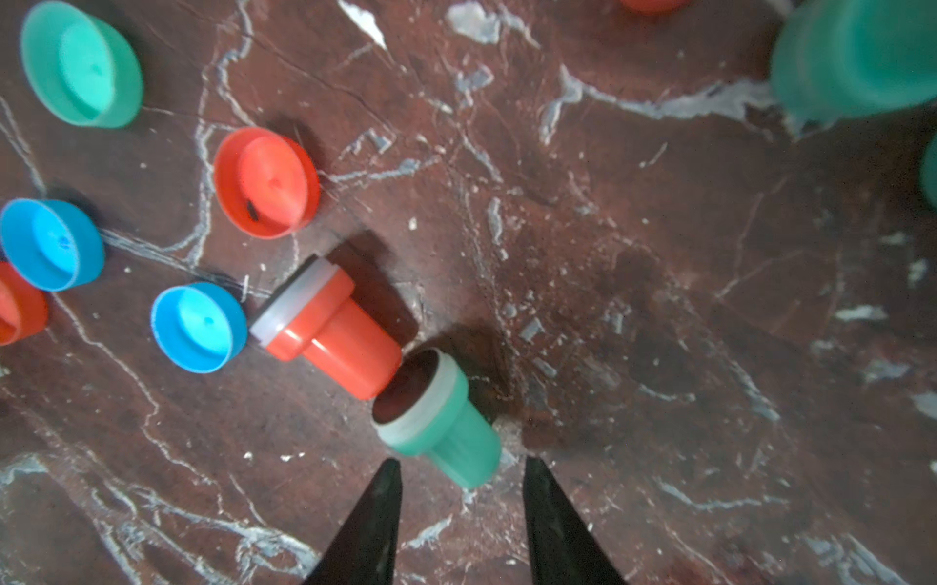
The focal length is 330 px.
**Question:** To avoid crossing, the arm entering from the image's right edge should take which object, the green stamp at (440, 420) or the green cap at (81, 66)?
**Answer:** the green stamp

**Question:** Which side edge of the image is the green cap at (81, 66) not close to, left or right?
**Answer:** right

